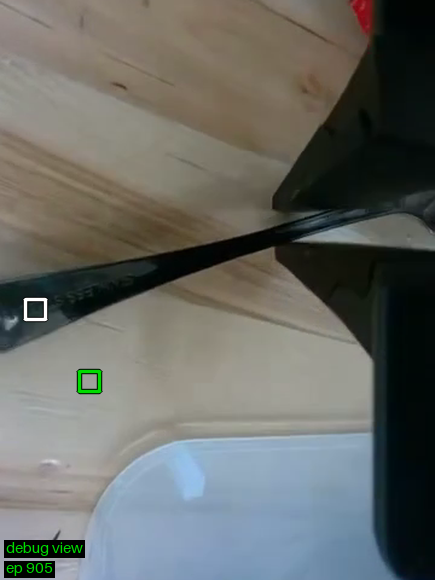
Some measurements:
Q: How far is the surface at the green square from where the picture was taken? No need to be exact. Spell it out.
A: Nine centimetres
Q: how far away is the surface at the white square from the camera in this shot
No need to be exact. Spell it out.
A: Eight centimetres
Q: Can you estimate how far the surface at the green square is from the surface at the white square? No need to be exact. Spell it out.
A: Two centimetres
